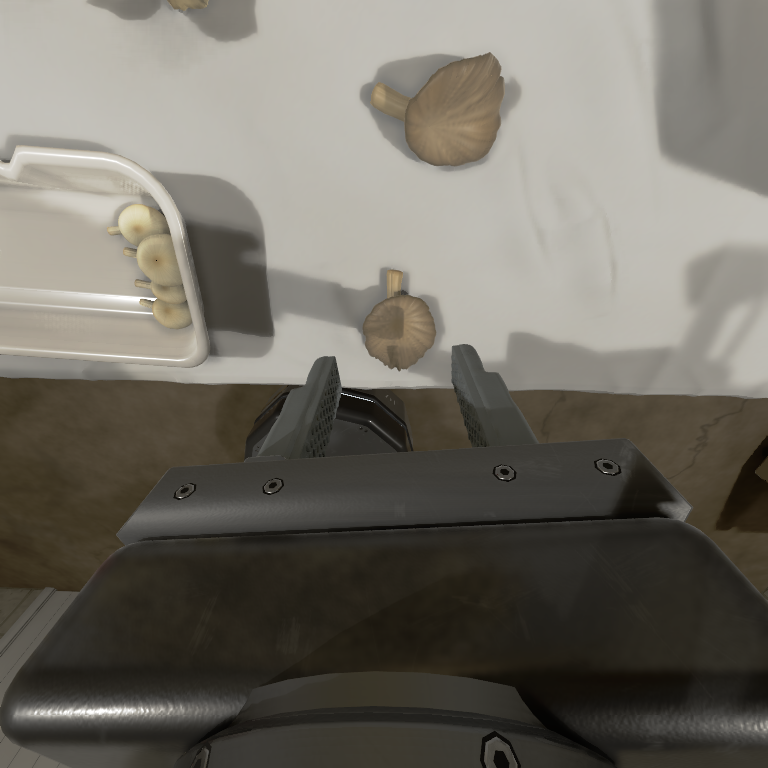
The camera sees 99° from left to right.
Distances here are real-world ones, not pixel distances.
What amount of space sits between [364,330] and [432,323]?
0.041 meters

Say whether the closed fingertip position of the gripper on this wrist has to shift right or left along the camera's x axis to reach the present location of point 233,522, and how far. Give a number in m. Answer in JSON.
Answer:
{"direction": "left", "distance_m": 0.036}

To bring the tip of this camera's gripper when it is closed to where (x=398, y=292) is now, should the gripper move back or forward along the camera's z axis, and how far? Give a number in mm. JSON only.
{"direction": "forward", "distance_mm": 25}

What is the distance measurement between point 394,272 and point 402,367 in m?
0.060

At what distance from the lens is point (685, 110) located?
5.92 inches

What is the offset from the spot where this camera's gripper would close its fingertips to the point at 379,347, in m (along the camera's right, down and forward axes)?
(-0.008, -0.015, 0.039)

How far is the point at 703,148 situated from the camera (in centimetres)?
15.8

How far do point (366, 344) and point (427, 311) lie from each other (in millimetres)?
43

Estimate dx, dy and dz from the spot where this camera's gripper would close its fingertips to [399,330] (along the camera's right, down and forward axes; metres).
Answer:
(0.004, -0.024, 0.029)

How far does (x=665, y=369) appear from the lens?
21.8 cm

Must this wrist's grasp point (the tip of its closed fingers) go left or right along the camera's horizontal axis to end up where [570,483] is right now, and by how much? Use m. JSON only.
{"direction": "right", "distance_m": 0.032}

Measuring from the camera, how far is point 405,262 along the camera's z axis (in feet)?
0.614

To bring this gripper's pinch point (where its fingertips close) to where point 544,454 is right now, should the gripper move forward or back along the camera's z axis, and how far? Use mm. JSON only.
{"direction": "back", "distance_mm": 92}

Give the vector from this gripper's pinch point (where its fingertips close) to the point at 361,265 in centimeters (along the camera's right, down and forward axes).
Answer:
(-1.8, -6.1, 2.5)

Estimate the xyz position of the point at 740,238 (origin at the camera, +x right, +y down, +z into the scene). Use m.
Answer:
(0.194, -0.079, 0.177)

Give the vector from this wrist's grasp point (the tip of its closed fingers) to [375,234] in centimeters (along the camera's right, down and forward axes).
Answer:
(-1.0, -7.5, 1.7)

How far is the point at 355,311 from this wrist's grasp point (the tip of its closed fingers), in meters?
0.058

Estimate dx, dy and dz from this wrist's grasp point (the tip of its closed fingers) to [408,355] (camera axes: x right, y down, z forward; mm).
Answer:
(10, -10, 43)

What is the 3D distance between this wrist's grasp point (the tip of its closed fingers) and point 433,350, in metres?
0.061

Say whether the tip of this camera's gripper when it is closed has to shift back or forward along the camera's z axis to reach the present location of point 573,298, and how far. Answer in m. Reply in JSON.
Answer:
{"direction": "forward", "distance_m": 0.032}
